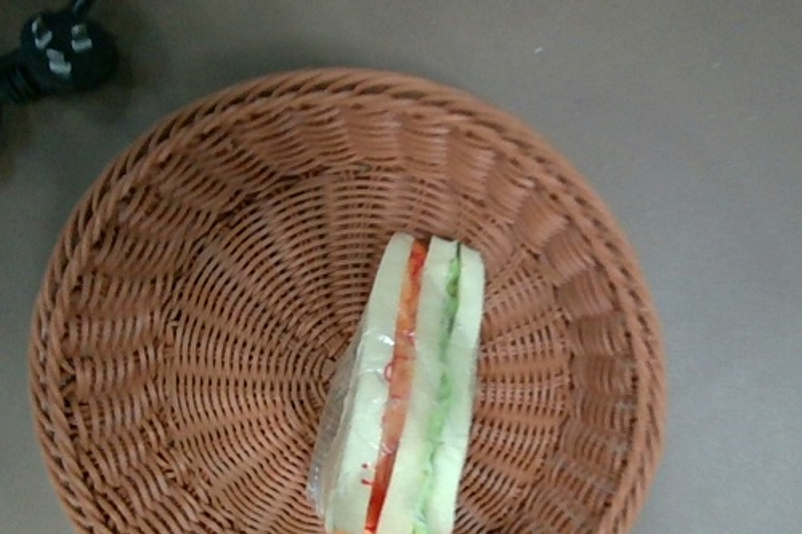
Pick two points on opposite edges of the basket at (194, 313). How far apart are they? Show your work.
Physical span ≈ 28.9 cm
Edges: (31, 374), (663, 374)
Apparent span = 663 - 31 = 632 px
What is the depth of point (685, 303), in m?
0.332
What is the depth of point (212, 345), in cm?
32.2
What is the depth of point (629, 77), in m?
0.317
